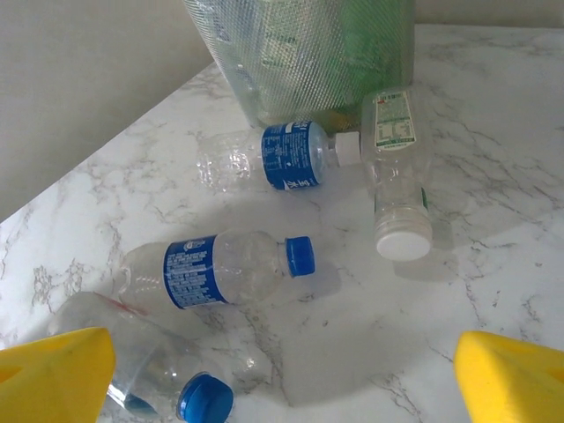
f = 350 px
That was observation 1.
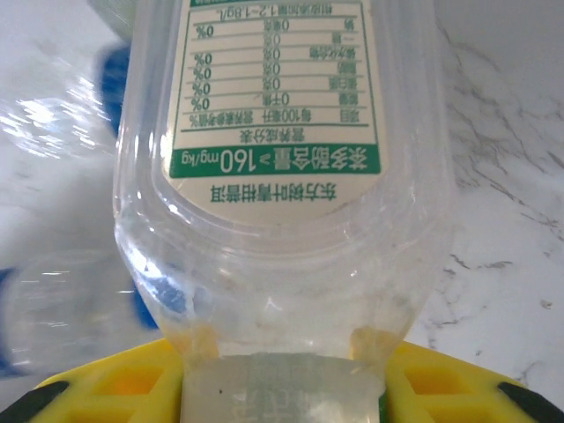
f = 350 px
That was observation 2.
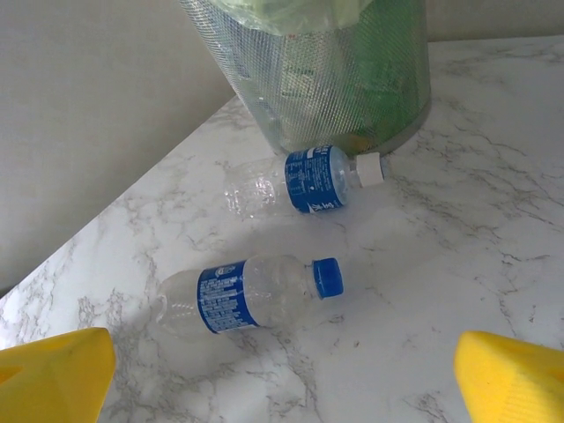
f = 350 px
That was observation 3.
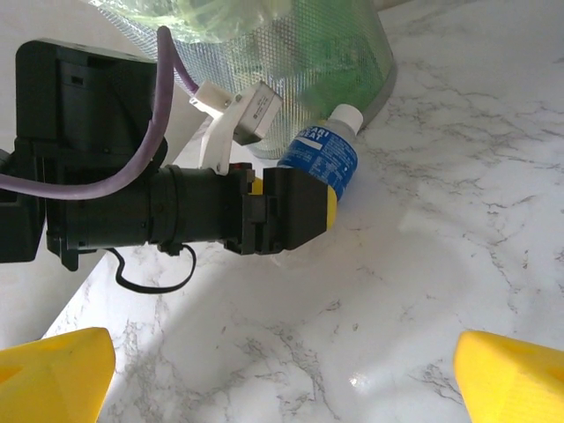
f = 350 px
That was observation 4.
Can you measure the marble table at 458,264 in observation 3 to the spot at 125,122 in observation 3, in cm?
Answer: 59.4 centimeters
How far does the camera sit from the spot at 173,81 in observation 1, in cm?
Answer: 68.3 centimeters
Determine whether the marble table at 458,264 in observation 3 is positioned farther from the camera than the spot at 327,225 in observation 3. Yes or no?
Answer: no
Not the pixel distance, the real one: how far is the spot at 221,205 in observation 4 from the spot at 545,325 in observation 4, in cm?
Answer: 20.4 centimeters
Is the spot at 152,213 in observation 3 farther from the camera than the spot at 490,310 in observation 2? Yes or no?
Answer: yes
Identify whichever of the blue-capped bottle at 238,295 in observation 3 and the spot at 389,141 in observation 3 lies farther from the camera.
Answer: the spot at 389,141 in observation 3
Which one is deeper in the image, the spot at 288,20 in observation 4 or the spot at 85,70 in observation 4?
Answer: the spot at 288,20 in observation 4
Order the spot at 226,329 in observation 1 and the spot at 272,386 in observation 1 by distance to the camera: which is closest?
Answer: the spot at 272,386 in observation 1
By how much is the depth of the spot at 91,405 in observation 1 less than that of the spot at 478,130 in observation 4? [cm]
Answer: 20.3 centimeters
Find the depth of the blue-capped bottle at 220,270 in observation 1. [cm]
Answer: 25.6 centimeters
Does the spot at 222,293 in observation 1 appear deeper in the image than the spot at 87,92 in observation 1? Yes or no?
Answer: no
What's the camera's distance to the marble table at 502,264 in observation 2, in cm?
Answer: 15.4 centimeters
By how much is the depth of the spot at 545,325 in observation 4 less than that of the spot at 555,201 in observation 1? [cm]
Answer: 7.5 centimeters
